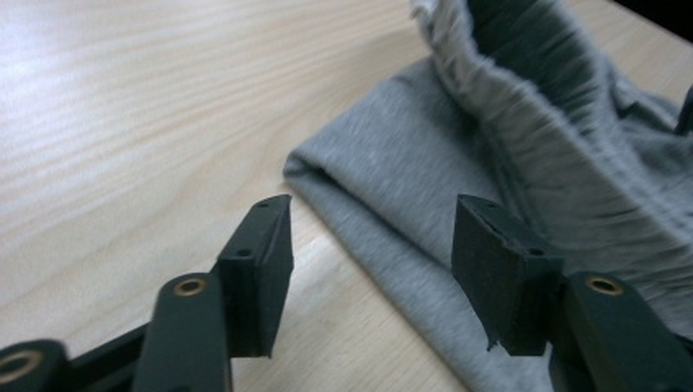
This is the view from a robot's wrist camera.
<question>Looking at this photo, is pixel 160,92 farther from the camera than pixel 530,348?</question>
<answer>Yes</answer>
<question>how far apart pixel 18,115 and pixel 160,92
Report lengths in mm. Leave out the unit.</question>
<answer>56</answer>
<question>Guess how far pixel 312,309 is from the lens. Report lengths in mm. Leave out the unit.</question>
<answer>129</answer>
